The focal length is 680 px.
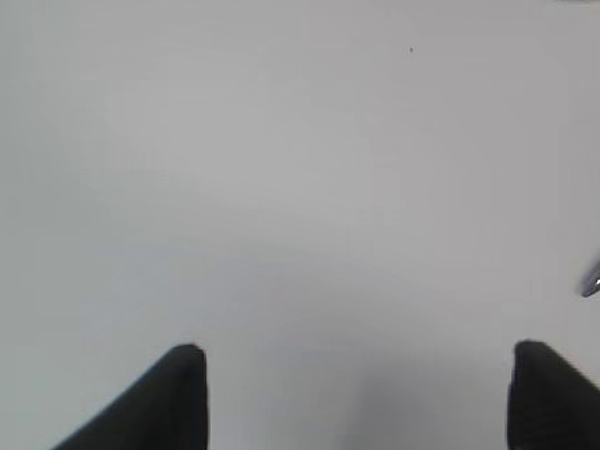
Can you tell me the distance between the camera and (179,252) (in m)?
0.36

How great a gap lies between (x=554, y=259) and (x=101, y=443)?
12.56 inches

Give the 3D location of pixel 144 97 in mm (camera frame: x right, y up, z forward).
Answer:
(-81, 67, 365)

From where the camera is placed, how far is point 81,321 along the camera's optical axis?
36.6 centimetres

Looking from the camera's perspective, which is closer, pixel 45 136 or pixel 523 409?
pixel 523 409

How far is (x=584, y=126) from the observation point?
1.185ft

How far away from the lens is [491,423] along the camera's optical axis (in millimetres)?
363

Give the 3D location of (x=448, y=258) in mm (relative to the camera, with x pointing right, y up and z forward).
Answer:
(80, -18, 363)

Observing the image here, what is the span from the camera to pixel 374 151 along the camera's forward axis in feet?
1.19

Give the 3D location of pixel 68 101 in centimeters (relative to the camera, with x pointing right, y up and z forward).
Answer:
(-12.0, 6.4, 36.5)

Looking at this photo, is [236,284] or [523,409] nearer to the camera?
[523,409]

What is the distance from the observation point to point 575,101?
0.36 meters

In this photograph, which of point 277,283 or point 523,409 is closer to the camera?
point 523,409

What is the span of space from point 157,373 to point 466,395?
0.29 m

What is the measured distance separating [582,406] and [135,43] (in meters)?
0.32

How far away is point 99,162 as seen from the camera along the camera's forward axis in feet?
1.20

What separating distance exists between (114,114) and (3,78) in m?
0.06

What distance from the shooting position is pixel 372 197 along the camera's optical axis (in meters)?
0.36

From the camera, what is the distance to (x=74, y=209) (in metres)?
0.37

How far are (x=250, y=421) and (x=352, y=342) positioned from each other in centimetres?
6.8
